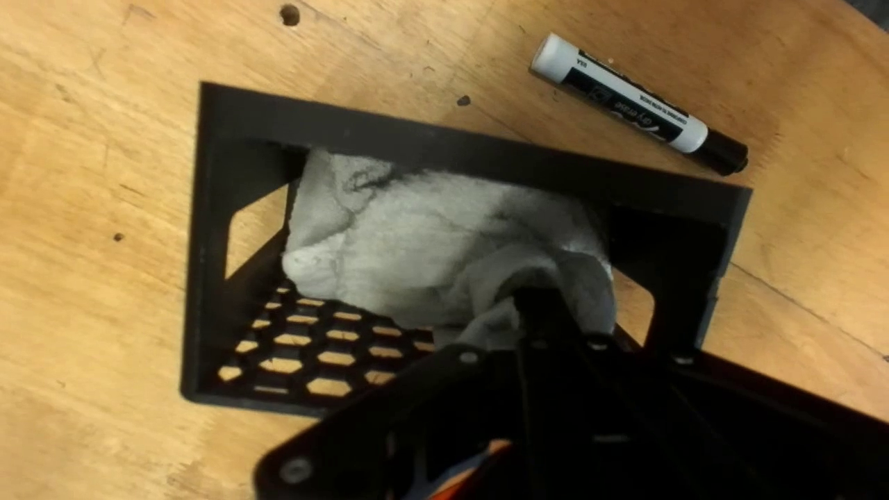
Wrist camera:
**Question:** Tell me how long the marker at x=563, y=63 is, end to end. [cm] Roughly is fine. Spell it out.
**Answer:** twelve centimetres

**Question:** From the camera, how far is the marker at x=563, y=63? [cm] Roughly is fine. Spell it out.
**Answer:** twenty-four centimetres

